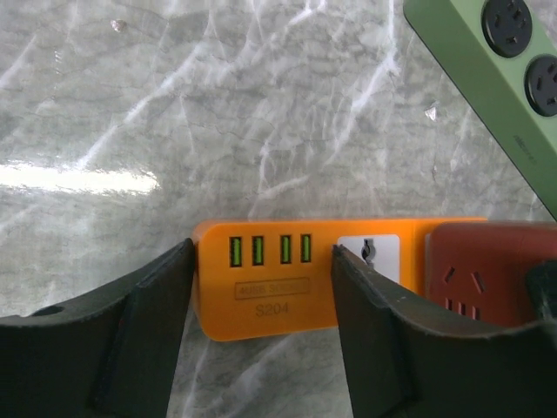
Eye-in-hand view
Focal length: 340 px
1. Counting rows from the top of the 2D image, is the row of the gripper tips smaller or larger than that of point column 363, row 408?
Smaller.
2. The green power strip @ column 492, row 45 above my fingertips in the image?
Yes.
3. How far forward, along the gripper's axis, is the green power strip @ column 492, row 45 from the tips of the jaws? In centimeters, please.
10.9 centimeters.
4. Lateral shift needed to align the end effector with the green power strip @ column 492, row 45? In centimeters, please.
12.3 centimeters to the right.
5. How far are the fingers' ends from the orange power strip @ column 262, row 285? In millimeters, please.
15 millimeters.
